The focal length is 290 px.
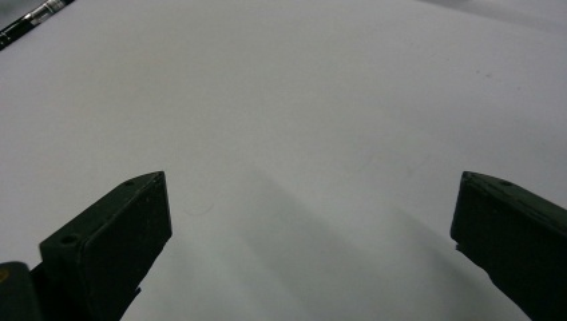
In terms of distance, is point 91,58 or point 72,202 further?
point 91,58

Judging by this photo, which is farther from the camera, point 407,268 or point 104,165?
point 104,165

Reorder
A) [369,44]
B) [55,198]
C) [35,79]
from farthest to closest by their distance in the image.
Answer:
[35,79] > [369,44] > [55,198]

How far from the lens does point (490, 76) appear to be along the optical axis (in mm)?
153

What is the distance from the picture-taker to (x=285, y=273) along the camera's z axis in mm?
117

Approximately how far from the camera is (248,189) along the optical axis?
0.466 ft

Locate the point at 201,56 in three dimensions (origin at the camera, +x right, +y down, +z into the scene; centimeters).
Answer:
(-6.0, -7.5, 21.1)

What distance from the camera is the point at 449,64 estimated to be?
0.536ft

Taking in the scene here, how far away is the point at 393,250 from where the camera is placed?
0.374ft

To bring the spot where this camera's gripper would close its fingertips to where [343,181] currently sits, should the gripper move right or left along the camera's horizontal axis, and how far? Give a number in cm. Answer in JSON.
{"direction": "right", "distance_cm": 1.9}

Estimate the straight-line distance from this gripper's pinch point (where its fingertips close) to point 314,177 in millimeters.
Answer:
27

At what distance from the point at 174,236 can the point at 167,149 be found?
54mm

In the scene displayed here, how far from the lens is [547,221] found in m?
0.062

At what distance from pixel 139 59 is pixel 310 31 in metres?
0.134

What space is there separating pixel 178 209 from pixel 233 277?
4.6cm

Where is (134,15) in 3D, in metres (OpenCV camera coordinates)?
(-0.140, -0.136, 0.271)

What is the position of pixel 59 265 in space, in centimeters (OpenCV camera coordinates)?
(-4.2, 2.0, 5.5)

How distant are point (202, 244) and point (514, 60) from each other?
7.38 inches

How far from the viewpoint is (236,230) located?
0.131 meters

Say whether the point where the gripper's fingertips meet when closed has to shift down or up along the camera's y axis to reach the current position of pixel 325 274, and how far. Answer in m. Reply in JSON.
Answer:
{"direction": "down", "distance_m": 0.038}

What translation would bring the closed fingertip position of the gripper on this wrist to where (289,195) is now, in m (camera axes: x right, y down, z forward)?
(-0.006, 0.010, 0.023)

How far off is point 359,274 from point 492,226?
0.172ft

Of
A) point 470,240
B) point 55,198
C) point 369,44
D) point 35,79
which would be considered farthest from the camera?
point 35,79

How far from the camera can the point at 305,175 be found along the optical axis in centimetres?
14.0

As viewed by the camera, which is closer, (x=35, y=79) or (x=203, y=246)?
(x=203, y=246)

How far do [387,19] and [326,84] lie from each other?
0.239 ft

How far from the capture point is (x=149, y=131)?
0.583 ft
